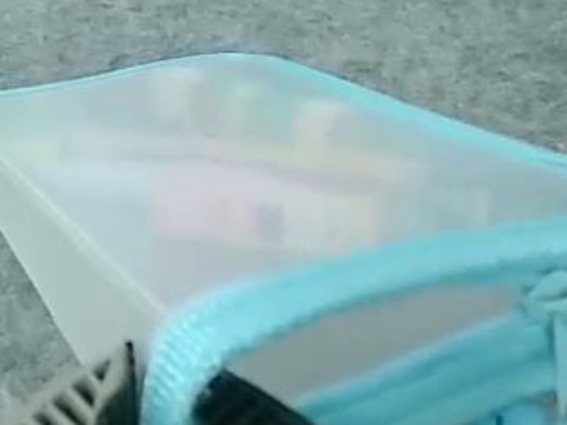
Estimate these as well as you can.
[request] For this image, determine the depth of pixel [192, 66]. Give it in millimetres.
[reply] 274
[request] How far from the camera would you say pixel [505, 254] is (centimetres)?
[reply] 13.0
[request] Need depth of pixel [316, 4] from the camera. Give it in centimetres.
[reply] 31.2
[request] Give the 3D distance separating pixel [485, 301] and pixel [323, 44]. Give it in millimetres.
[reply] 183
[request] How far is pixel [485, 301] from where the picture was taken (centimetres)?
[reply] 13.3
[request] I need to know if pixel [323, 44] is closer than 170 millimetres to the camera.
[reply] Nope
